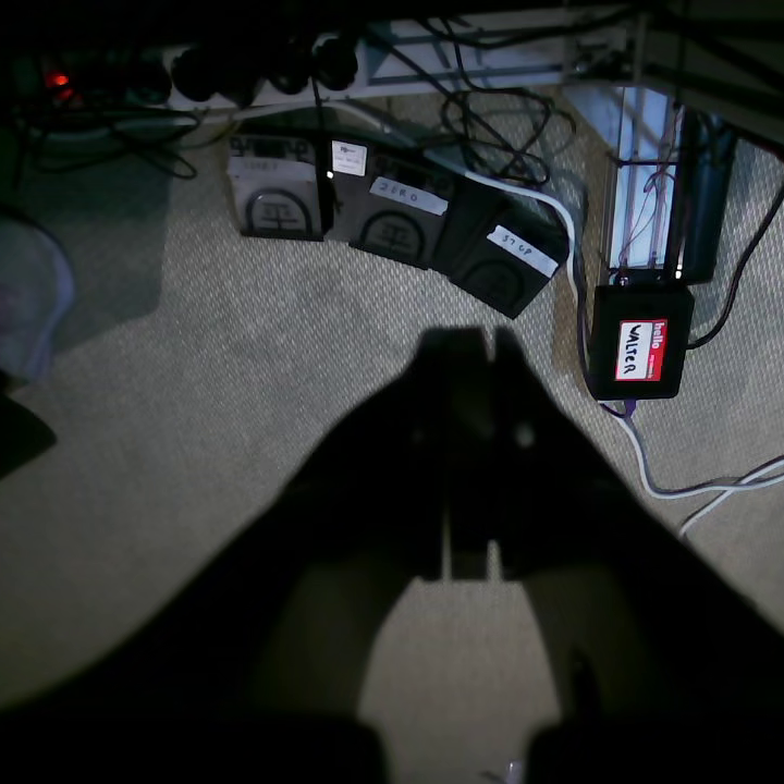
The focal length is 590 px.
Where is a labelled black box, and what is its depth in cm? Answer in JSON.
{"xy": [641, 342], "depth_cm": 57.0}
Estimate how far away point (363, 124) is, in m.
0.540
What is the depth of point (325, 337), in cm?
65.3
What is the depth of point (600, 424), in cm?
71.8
